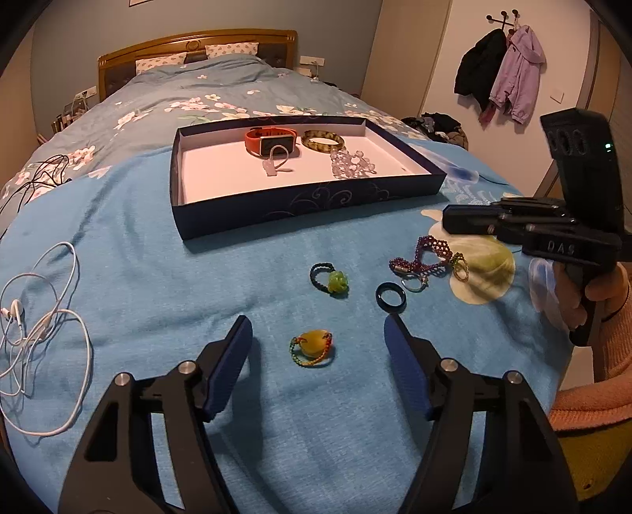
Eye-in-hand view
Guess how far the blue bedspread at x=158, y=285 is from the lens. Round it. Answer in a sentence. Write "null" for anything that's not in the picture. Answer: The image puts the blue bedspread at x=158, y=285 at a depth of 14 cm.
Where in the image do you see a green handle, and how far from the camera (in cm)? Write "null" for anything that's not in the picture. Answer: null
